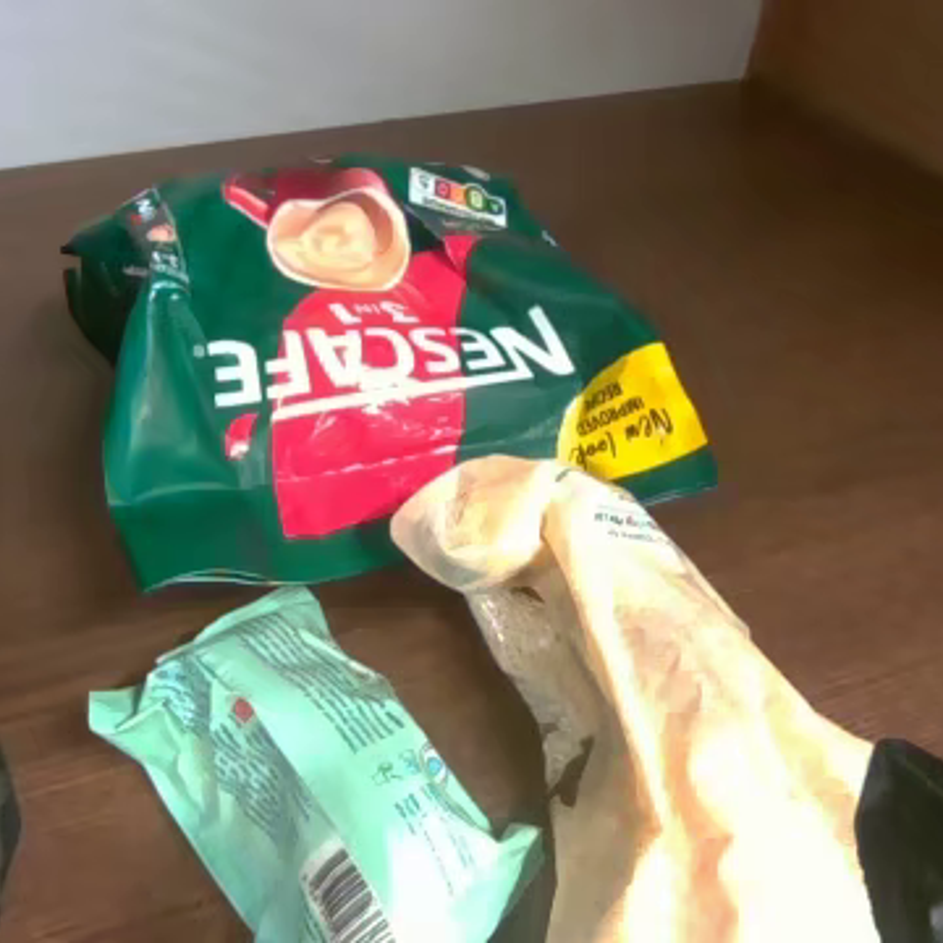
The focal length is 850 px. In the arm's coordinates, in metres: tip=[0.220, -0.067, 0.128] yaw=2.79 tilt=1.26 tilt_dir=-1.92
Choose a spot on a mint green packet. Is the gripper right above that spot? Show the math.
Mint green packet: at (305, 760)
Where the gripper would land: below the image
Error right in the image: about -0.033 m
Error up in the image: about 0.060 m
Image right, in the arm's axes = (cos(yaw), sin(yaw)) = (cos(2.79), sin(2.79)) = (-0.939, 0.344)
Image up, in the arm's axes = (-sin(yaw), cos(yaw)) = (-0.344, -0.939)
Move = error right * image right + error up * image up = -0.033 * (-0.939, 0.344) + 0.060 * (-0.344, -0.939) = (0.010, -0.068) m
Goal = tip + move = (0.220, -0.067) + (0.010, -0.068) = (0.230, -0.135) m
Distance to move = sqrt(0.010^2 + (-0.068)^2) = 0.069 m
Lined up (within 0.02 m)? 0.069 >= 0.02, so no
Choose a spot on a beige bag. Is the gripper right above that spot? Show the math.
Beige bag: at (682, 684)
Where the gripper would land: below the image
Error right in the image: about 0.062 m
Error up in the image: about 0.077 m
Image right, in the arm's axes = (cos(yaw), sin(yaw)) = (cos(2.79), sin(2.79)) = (-0.939, 0.344)
Image up, in the arm's axes = (-sin(yaw), cos(yaw)) = (-0.344, -0.939)
Move = error right * image right + error up * image up = 0.062 * (-0.939, 0.344) + 0.077 * (-0.344, -0.939) = (-0.085, -0.051) m
Goal = tip + move = (0.220, -0.067) + (-0.085, -0.051) = (0.135, -0.118) m
Distance to move = sqrt((-0.085)^2 + (-0.051)^2) = 0.099 m
Lined up (within 0.02 m)? 0.099 >= 0.02, so no
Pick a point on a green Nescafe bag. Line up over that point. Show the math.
Green Nescafe bag: at (368, 368)
Where the gripper would land: below the image
Error right in the image: about -0.024 m
Error up in the image: about 0.185 m
Image right, in the arm's axes = (cos(yaw), sin(yaw)) = (cos(2.79), sin(2.79)) = (-0.939, 0.344)
Image up, in the arm's axes = (-sin(yaw), cos(yaw)) = (-0.344, -0.939)
Move = error right * image right + error up * image up = -0.024 * (-0.939, 0.344) + 0.185 * (-0.344, -0.939) = (-0.041, -0.182) m
Goal = tip + move = (0.220, -0.067) + (-0.041, -0.182) = (0.179, -0.249) m
Distance to move = sqrt((-0.041)^2 + (-0.182)^2) = 0.187 m
Lined up to begin with (within 0.02 m)? 0.187 >= 0.02, so no
